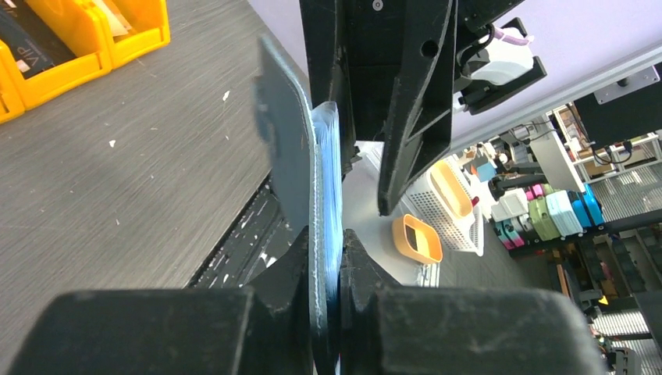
Check whether the distance from the camera to the point at 371,65 exceeds 0.09 meters. Format: JSON Answer: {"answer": true}
Check whether the distance from the camera to the point at 157,18 exceeds 1 meter. Format: JSON Answer: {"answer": false}
Check whether the distance from the camera to the point at 658,115 exceeds 2 meters. Format: JSON Answer: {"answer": false}
Check whether the distance from the camera to the point at 354,259 exceeds 0.2 meters. Format: JSON Answer: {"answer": false}
Check whether the distance from the camera to the point at 187,162 exceeds 0.9 meters. Format: JSON Answer: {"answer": false}
Check whether the distance from the camera to the point at 419,257 exceeds 0.4 meters. Format: JSON Answer: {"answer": true}
